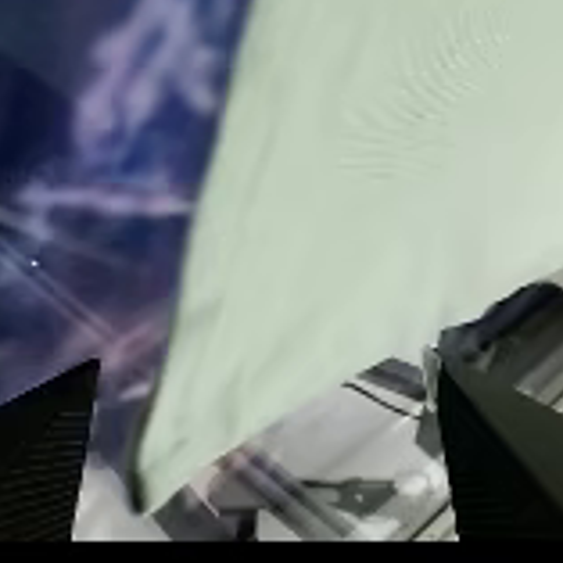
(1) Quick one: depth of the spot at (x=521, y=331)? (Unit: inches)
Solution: Approximately 19.3 in.
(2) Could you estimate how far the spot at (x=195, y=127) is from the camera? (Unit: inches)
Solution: It's 6.3 in away.
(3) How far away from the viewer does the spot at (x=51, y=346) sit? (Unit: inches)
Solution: I'd estimate 6.5 in.
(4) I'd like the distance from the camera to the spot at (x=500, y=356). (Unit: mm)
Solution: About 483 mm.
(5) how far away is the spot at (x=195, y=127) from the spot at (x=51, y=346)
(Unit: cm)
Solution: My estimate is 5.0 cm.
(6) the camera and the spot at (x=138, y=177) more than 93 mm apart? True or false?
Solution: true
